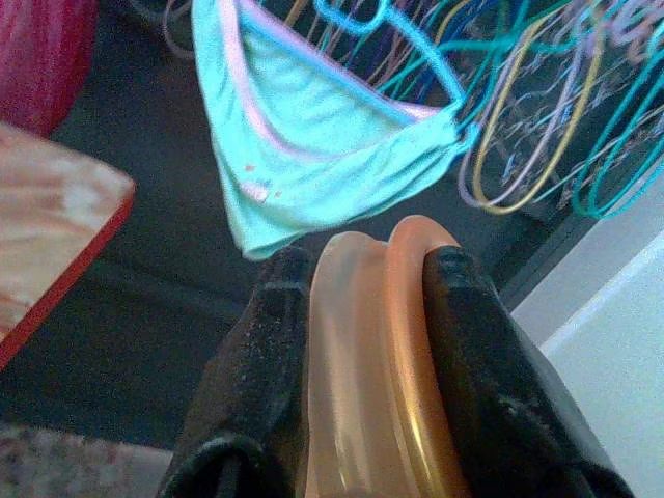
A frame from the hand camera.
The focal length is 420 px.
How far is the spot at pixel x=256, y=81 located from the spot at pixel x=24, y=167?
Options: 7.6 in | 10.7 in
7.6 in
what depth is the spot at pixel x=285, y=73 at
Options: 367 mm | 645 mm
367 mm
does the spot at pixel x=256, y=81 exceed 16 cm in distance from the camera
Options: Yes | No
Yes
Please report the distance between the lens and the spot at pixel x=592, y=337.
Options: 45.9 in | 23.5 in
23.5 in
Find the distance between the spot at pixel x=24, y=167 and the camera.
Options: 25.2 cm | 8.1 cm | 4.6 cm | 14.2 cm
25.2 cm
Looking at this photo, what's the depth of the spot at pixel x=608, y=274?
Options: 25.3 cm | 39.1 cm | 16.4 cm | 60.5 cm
60.5 cm
